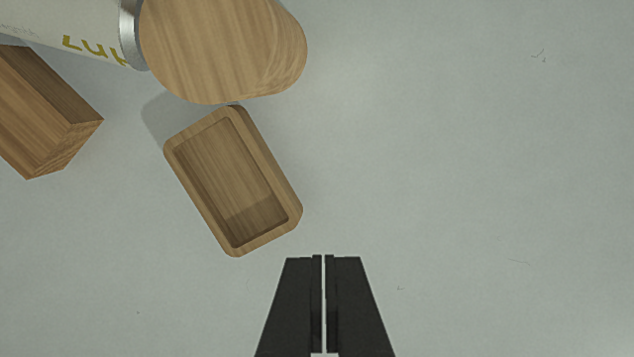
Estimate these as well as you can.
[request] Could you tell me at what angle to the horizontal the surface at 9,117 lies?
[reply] 0°
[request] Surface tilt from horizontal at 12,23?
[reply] 47°
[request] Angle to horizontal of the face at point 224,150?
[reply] 0°
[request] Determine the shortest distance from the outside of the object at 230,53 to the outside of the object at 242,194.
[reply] 8mm
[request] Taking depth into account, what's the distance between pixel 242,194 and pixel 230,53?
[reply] 109mm
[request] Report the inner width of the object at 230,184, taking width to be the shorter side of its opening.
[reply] 37mm
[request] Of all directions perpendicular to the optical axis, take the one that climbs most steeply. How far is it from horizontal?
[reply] 15°
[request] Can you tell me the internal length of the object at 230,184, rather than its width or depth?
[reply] 64mm
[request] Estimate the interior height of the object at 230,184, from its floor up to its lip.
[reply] 11mm
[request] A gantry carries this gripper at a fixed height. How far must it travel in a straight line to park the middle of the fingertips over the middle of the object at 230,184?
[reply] 63mm
